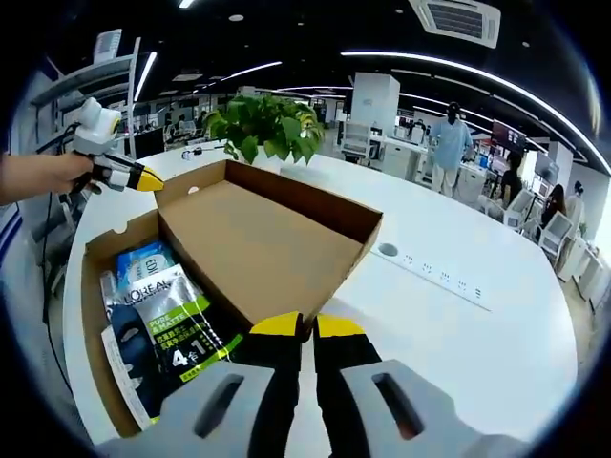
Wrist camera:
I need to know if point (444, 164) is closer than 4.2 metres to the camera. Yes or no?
Yes
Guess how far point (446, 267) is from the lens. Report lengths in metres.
0.327 metres
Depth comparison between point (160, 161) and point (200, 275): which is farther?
Point (160, 161)
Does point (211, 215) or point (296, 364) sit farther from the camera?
Point (211, 215)
